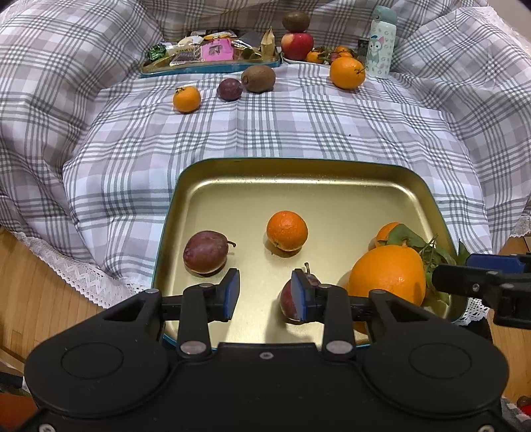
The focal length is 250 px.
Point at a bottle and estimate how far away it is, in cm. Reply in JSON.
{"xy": [381, 42], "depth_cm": 42.4}
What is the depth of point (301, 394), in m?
0.044
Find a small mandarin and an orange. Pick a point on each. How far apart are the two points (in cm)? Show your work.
Small mandarin: at (287, 230), depth: about 22.3 cm
Orange: at (347, 72), depth: about 38.4 cm
Offset in the image plane: about 30.6 cm
Depth offset = 38.4 - 22.3 = 16.1 cm
Distance = sqrt(offset in the image plane^2 + depth offset^2) = sqrt(30.6^2 + 16.1^2) = 34.6 cm
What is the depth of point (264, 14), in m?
0.486
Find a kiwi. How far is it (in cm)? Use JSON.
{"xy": [258, 78], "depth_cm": 36.7}
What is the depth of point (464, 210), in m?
0.283
